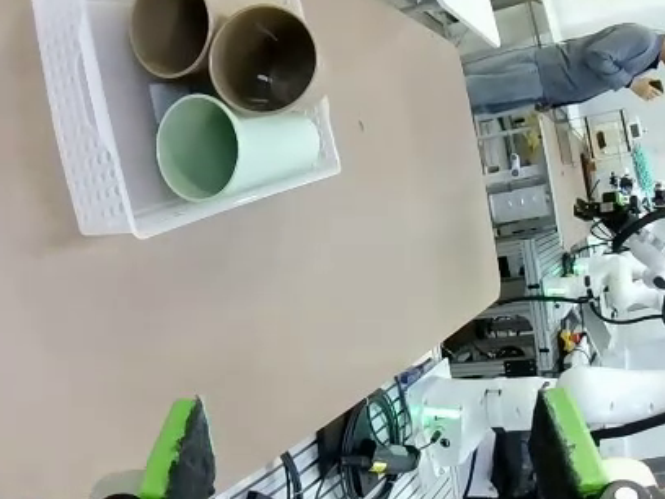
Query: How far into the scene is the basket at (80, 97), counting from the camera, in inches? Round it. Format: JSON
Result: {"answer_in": 16}
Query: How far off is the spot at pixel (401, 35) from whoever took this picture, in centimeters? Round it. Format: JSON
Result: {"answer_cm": 138}
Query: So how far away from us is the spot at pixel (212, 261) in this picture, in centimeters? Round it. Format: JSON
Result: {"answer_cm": 61}
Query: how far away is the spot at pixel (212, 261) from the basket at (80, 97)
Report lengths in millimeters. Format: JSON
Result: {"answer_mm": 241}
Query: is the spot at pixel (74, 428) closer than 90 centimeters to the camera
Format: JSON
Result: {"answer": true}
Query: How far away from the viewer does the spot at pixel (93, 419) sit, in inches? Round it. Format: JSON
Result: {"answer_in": 17}
